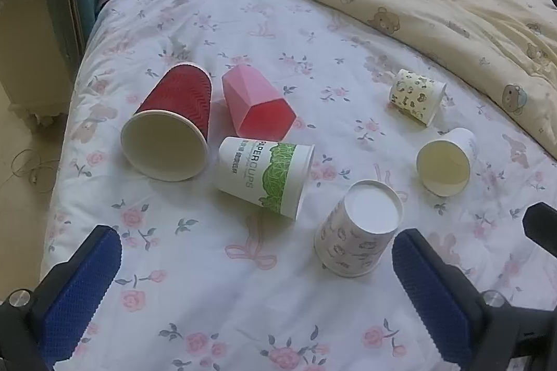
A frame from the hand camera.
the on-screen vertical direction for getting the white cup near (447,161) to the patterned paper cup near (358,229) is down
In this shot, the vertical image direction of the patterned paper cup near (358,229) with respect to the pink cup near (257,109) is down.
the depth move for the small printed cup near (416,96) to reach the patterned paper cup near (358,229), relative to the camera, is closer
